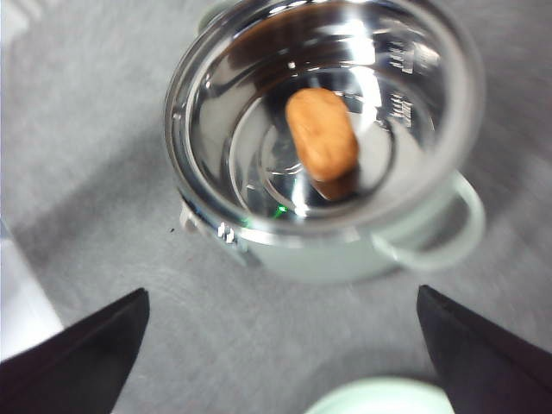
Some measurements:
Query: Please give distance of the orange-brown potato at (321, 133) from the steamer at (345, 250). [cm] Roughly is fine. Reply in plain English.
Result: The vector from the orange-brown potato to the steamer has a length of 11 centimetres.
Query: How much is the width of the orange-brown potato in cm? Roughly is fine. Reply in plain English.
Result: Width-wise, the orange-brown potato comes in at 5 centimetres.
